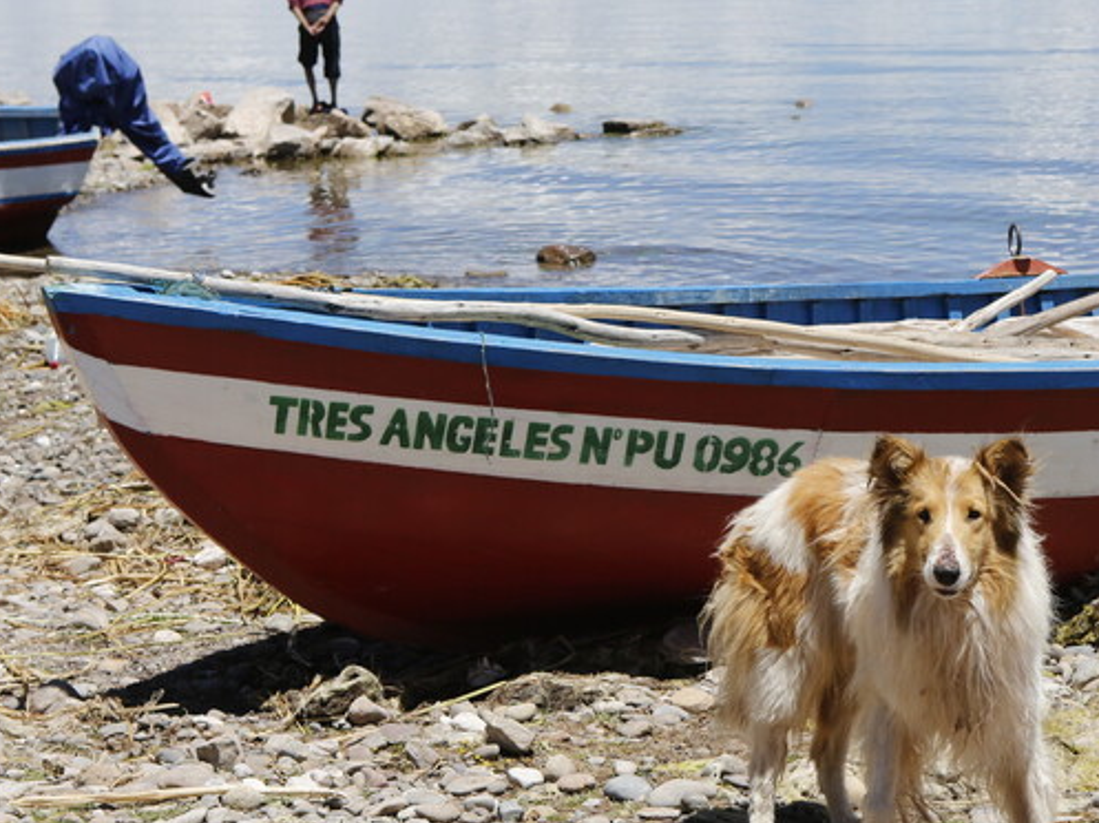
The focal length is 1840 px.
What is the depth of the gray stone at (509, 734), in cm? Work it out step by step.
Endpoints: (484, 726), (534, 747)
Actual size ≈ 21.9 cm
Apparent size = √((534 − 484)² + (747 − 726)²) = 54 px
Distance from the camera = focal length × actual size ÷ apparent size = 1840 × 21.9 ÷ 54 = 746.2 cm
